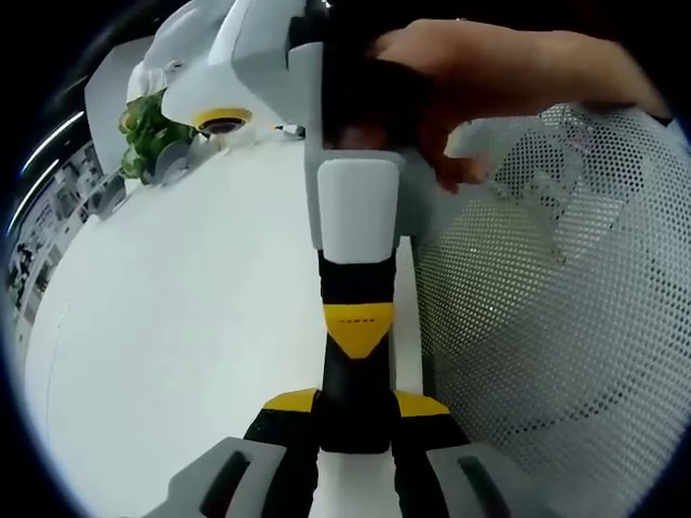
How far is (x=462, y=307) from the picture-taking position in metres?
0.147

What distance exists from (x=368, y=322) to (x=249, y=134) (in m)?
0.527

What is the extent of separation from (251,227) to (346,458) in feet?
0.734

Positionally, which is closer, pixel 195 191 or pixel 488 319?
pixel 488 319

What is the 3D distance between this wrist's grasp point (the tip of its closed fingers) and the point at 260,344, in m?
0.064

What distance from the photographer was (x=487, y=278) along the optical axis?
134 mm

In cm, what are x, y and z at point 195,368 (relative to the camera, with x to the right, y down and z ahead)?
(-11.6, 6.7, 12.4)

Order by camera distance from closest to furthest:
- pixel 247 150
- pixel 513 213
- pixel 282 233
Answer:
pixel 513 213 → pixel 282 233 → pixel 247 150

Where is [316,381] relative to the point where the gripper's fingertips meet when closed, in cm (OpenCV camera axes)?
(-2.1, 1.3, 0.1)

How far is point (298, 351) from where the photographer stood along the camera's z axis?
0.138 metres

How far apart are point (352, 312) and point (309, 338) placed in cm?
7.5

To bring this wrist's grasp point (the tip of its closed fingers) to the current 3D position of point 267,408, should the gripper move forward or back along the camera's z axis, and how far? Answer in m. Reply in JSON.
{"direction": "back", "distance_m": 0.047}

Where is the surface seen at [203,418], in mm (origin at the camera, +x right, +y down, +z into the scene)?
(-101, 94, 102)

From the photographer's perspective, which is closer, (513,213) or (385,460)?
(385,460)

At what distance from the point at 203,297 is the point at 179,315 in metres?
0.029

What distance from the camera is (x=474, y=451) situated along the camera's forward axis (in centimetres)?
4.7

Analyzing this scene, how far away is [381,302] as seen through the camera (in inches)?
3.08

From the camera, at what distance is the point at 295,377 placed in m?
0.127

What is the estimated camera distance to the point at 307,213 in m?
0.232

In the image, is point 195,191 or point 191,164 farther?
point 191,164

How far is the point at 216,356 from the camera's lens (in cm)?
13.2

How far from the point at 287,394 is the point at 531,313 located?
0.132 m

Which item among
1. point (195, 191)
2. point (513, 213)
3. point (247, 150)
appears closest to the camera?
point (513, 213)

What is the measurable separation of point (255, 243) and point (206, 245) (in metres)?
0.063

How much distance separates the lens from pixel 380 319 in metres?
0.084

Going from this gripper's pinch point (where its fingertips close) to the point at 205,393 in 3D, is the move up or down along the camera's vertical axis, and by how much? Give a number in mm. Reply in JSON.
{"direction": "down", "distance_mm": 29}

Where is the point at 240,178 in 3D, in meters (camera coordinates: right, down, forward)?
(-0.184, -0.152, 0.303)
